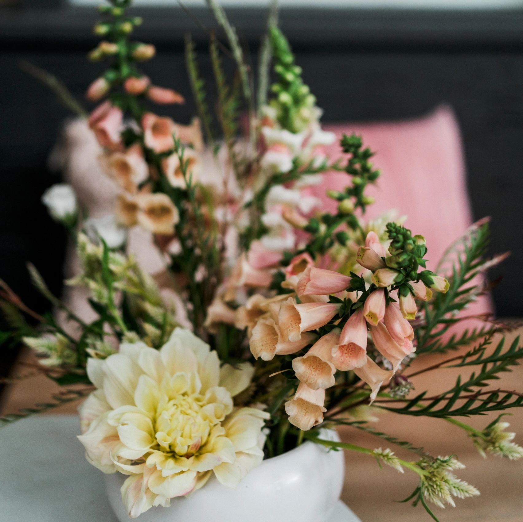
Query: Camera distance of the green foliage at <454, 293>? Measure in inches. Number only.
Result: 23.0
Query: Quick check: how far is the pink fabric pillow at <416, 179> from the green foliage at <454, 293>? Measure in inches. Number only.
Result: 25.3
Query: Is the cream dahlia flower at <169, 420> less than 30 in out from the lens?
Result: Yes
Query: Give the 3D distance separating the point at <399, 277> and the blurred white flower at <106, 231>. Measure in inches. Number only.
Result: 11.9
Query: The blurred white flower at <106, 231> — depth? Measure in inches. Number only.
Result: 26.9
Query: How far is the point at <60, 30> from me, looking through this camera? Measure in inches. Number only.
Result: 54.1
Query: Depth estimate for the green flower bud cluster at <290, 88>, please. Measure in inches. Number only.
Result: 25.6
